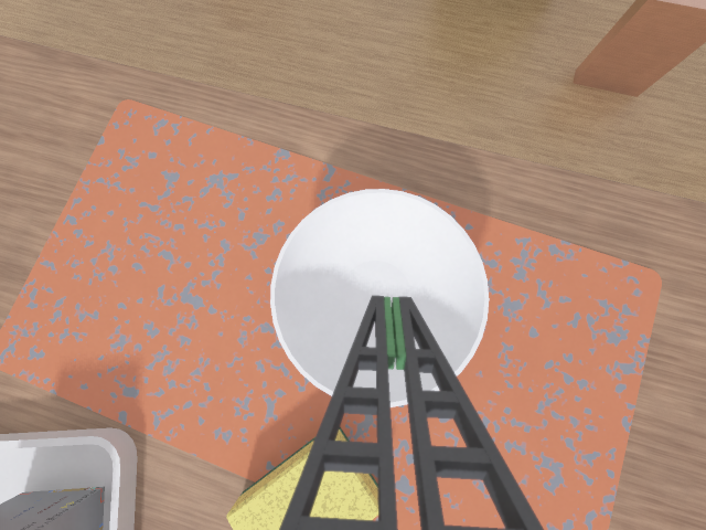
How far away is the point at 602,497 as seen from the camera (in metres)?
0.234

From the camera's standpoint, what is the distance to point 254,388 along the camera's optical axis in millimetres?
257

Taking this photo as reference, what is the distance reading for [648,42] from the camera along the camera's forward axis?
1.043 metres

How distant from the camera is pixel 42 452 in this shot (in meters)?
0.253

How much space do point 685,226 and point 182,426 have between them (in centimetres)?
46.5

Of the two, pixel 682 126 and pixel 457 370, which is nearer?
pixel 457 370

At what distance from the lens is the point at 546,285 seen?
0.261 meters

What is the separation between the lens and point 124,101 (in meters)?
0.306

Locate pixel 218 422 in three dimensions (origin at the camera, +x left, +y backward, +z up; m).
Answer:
(0.112, -0.254, -0.131)

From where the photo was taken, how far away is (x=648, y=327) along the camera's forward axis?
252 millimetres

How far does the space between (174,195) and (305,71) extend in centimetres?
130.7

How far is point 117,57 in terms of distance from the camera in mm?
1382

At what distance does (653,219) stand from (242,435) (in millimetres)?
400

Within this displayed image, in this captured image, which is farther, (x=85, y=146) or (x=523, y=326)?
(x=85, y=146)

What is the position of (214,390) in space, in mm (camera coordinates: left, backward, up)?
(118, -258, -106)

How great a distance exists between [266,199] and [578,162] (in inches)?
55.14

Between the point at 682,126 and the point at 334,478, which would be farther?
the point at 682,126
